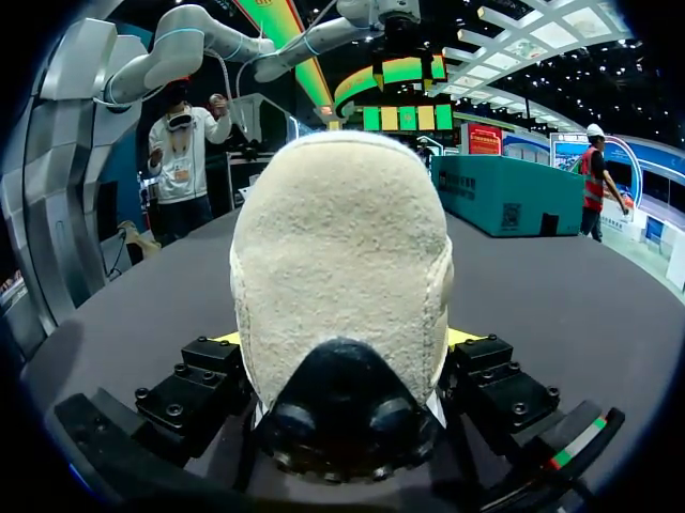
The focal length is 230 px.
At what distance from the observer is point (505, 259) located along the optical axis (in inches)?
9.94

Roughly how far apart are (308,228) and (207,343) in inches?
2.82

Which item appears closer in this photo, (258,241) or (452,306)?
(258,241)

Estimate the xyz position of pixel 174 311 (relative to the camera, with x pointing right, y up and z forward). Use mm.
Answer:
(-170, -65, 169)

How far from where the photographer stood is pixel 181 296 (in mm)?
196

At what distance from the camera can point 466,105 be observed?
504.9 cm

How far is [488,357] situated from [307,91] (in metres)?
6.108

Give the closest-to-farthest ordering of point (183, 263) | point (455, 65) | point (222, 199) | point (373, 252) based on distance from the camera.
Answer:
point (373, 252)
point (183, 263)
point (222, 199)
point (455, 65)

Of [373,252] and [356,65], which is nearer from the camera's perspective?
[373,252]

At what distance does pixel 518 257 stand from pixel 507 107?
779.6 centimetres

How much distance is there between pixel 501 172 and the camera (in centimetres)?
29.1

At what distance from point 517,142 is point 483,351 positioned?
7.190 meters

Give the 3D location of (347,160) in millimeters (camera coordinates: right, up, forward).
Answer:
(0, 19, 48)

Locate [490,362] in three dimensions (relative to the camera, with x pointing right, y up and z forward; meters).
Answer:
(0.053, -0.044, 0.064)

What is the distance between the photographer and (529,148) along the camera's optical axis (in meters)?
4.397

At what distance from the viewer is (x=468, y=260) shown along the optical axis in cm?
25.9

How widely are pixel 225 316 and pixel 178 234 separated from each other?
1.383m

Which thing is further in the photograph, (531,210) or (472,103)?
(472,103)

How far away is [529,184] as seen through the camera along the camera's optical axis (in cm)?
29.1

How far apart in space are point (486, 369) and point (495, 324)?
0.108 m

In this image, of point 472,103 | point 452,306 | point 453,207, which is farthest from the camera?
point 472,103

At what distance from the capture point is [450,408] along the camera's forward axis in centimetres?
6.7

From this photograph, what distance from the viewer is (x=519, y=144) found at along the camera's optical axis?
4.556 meters
